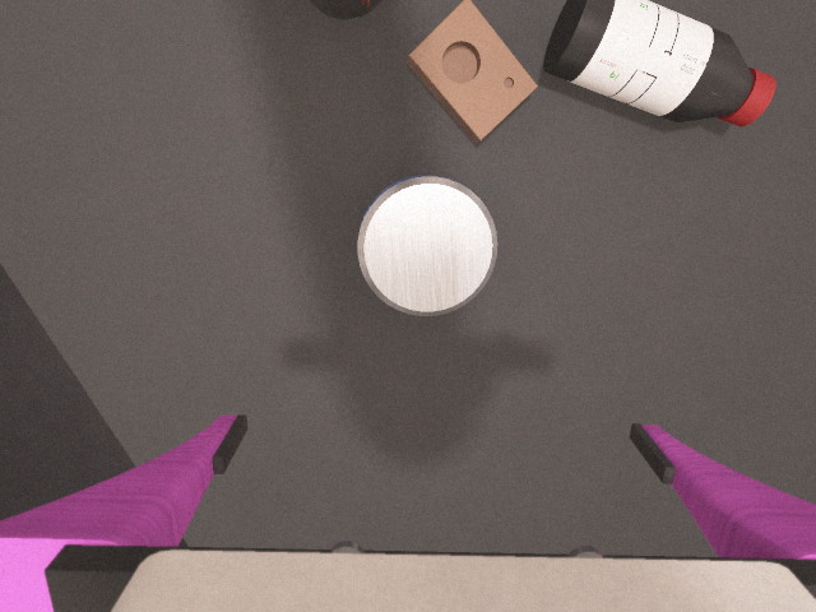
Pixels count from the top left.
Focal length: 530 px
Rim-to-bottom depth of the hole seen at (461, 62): 0.011 m
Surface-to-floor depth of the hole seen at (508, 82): 0.003 m
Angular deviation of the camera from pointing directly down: 16°
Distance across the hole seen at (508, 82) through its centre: 0.006 m
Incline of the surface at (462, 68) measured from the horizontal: 0°
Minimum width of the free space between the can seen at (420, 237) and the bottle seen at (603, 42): 0.079 m
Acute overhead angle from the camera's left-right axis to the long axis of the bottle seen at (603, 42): 18°
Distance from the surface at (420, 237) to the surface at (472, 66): 0.105 m
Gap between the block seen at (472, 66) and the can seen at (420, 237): 0.027 m
